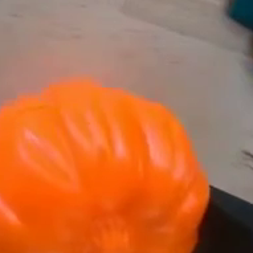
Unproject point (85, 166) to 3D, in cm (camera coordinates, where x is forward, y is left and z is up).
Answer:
(7.9, 0.8, -0.7)

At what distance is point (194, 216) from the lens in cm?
8.9

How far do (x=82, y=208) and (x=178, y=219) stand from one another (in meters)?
0.020

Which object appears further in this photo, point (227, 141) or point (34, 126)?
point (227, 141)

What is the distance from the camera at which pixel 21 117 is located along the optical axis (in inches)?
3.20

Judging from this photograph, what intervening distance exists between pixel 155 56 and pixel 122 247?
1.95 inches

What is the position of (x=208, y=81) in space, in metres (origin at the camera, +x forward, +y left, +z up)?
(0.117, -0.020, 0.012)

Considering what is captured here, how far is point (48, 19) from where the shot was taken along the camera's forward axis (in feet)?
0.330

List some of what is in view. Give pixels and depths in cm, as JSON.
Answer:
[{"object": "small orange pumpkin", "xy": [78, 201], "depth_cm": 7.8}]

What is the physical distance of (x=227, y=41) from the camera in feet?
0.377

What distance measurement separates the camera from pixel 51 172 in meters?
0.077

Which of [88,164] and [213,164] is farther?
[213,164]

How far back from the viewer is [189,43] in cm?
11.2

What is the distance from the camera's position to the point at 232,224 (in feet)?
0.291

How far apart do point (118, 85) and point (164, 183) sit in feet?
0.117

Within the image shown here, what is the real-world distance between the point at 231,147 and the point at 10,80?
63 millimetres

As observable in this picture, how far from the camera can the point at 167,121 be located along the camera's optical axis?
0.295 ft
